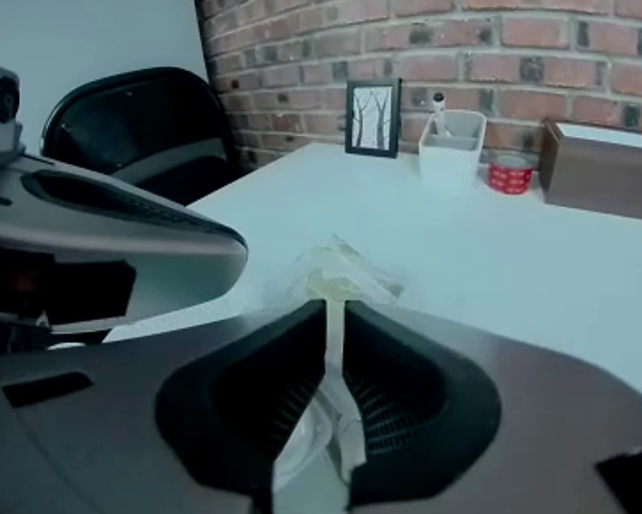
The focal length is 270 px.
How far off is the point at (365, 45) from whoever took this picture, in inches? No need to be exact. about 15 inches
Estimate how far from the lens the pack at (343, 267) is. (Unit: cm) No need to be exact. about 19 centimetres
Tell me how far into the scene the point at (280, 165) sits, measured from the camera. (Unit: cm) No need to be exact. about 52 centimetres
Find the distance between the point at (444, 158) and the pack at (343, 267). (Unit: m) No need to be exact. about 0.26 metres
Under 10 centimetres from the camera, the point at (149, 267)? yes
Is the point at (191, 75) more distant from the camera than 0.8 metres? no
